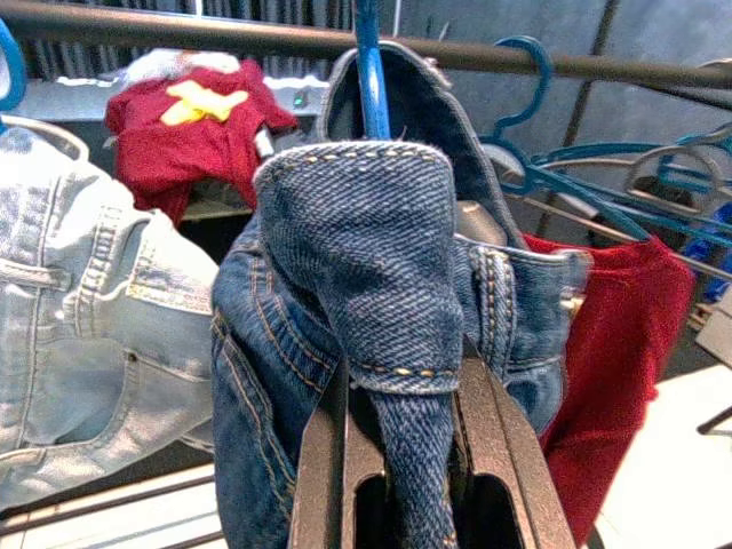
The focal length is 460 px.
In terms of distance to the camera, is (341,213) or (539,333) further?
(539,333)

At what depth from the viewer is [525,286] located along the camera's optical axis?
118 millimetres

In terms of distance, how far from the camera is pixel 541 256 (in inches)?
4.57

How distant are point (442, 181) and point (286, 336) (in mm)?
62

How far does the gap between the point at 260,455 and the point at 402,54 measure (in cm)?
11.9

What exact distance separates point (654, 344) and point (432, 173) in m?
0.348

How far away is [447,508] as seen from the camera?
0.065 metres

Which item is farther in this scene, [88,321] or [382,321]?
[88,321]

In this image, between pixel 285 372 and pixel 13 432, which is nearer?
pixel 285 372

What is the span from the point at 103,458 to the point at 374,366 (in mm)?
328

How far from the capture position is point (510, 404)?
75 millimetres

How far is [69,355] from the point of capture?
27.8 centimetres

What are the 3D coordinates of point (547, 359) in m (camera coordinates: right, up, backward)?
(0.049, -0.026, -0.123)

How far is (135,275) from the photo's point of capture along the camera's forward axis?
0.875 feet

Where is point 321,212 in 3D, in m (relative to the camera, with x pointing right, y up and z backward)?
(-0.007, 0.008, -0.072)

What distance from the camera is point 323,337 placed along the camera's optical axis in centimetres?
10.4

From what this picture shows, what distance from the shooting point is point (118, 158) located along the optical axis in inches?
46.08
